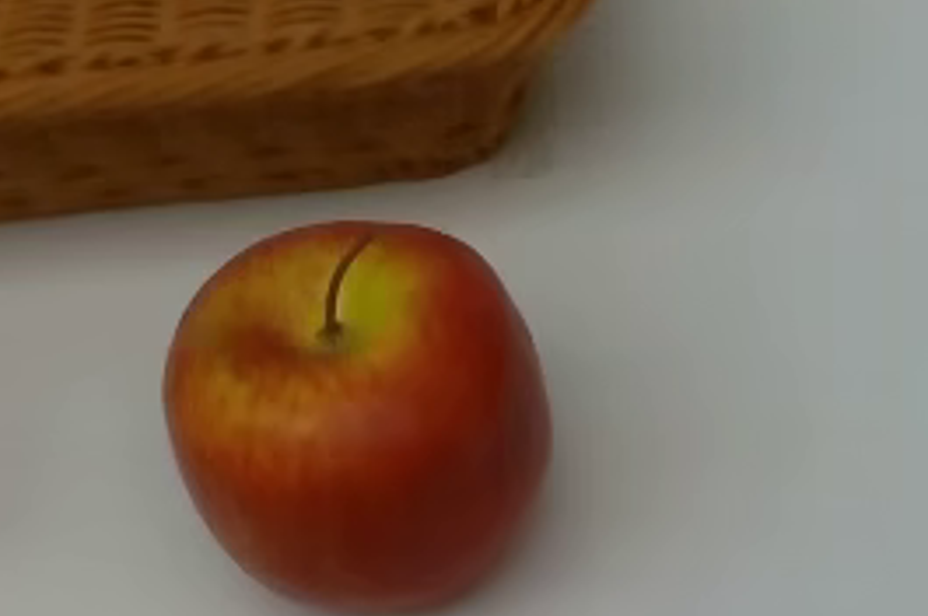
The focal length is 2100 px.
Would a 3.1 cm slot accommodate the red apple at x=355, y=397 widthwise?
No
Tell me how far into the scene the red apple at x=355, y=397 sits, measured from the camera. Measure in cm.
The camera is 40.9 cm from the red apple at x=355, y=397.
